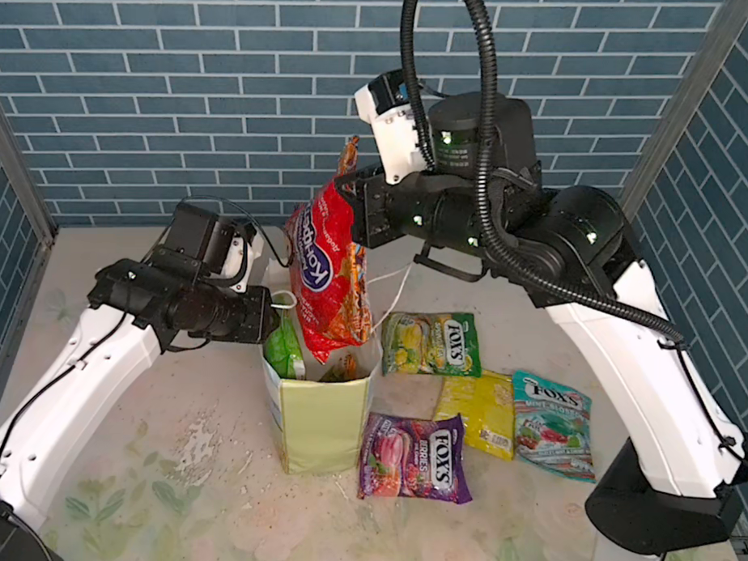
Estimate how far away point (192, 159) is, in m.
1.14
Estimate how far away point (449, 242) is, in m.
0.49
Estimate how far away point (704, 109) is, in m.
1.01
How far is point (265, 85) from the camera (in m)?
1.02
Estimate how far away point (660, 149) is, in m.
1.10
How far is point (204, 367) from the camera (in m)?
1.03
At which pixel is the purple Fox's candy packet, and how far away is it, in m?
(399, 457), 0.880 m
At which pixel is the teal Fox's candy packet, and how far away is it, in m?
(554, 438), 0.895 m
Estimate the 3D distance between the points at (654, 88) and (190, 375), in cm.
93.5
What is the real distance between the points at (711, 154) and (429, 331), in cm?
54.7
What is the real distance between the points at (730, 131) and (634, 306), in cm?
72.2
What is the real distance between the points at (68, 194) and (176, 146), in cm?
26.8
